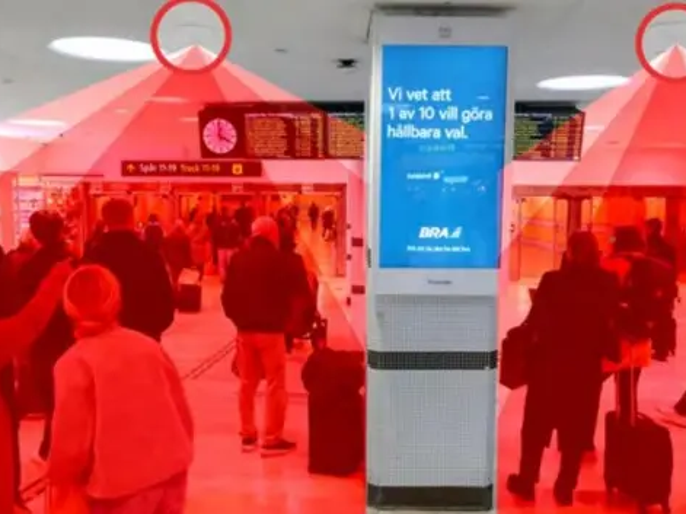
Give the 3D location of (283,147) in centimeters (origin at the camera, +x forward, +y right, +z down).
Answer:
(796, -65, -118)

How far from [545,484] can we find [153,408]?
3182mm

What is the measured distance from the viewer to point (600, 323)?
14.0 feet

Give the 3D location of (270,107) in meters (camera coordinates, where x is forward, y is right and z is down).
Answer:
(8.04, -0.80, -1.64)

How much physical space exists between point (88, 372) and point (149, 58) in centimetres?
420

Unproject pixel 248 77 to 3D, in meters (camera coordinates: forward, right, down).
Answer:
(7.12, -0.92, -1.74)

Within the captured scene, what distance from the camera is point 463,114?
4265 mm

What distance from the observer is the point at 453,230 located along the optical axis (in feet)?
14.1

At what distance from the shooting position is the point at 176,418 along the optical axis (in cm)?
260

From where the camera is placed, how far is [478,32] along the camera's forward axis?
4.20m

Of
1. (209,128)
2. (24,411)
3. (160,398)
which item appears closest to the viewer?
(160,398)

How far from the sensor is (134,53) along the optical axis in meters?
5.77

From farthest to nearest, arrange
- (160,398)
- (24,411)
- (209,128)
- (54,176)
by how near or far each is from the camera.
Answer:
(54,176) → (209,128) → (24,411) → (160,398)

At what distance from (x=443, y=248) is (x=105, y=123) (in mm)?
8494

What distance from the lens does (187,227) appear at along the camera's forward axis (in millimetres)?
15281

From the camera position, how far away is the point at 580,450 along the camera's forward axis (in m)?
4.48

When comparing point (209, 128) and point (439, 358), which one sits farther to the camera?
point (209, 128)

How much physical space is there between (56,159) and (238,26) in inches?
402

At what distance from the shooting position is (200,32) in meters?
4.59

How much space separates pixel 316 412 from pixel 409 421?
842mm

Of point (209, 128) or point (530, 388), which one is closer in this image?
point (530, 388)

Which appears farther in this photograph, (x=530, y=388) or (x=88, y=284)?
(x=530, y=388)

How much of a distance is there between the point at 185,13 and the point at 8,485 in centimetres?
275
